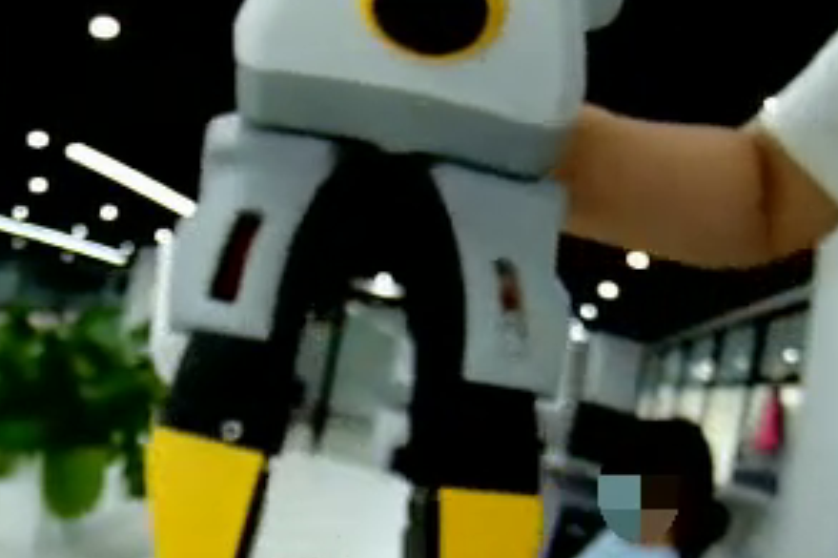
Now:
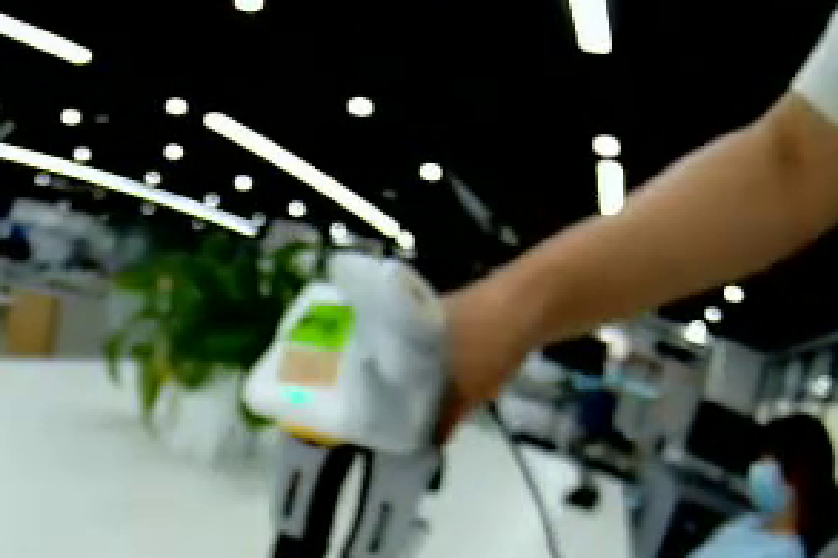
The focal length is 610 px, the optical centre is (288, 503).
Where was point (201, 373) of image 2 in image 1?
[5, 463]
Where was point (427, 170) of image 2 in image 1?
hidden
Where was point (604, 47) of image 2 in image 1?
hidden
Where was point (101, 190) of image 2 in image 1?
out of view
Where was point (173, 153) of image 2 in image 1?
[37, 185]
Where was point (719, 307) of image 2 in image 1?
[594, 304]
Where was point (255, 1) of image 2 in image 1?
[112, 27]
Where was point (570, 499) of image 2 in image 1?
hidden
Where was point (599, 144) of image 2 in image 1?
hidden
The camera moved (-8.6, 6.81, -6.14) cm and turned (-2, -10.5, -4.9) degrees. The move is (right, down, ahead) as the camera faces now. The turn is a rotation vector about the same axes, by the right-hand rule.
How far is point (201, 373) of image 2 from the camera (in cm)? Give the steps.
Same point in image 1: (5, 463)
Lens distortion: too large to triangulate
Depth ≈ 74.1 cm
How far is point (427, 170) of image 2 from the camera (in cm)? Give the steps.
Same point in image 1: hidden, so can't triangulate
Depth ≈ 469.8 cm
